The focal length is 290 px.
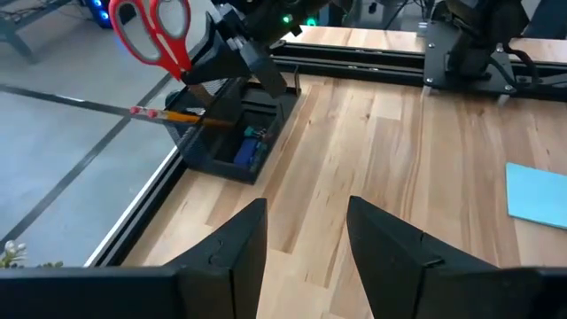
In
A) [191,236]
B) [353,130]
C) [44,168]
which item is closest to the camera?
[191,236]

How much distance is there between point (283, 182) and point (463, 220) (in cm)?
21.3

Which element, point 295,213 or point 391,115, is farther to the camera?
point 391,115

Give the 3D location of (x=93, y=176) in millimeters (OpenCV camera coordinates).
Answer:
(-1060, 82, 1572)

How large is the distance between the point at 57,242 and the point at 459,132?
65.28 inches

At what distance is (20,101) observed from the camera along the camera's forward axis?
2.13m

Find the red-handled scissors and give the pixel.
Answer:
(151, 31)

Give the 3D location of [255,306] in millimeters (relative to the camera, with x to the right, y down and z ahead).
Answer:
(-9, 42, 84)

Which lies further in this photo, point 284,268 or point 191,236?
point 191,236

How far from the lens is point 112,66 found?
2332 mm

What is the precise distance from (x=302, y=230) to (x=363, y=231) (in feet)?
0.82

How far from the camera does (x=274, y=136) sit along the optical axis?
0.42 metres

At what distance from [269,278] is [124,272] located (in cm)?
28.7

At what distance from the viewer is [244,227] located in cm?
7.8

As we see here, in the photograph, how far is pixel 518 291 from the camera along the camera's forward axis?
39 mm

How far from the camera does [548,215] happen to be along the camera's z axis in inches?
12.13

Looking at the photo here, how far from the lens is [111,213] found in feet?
4.59

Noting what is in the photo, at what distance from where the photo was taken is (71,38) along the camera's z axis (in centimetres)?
275.2
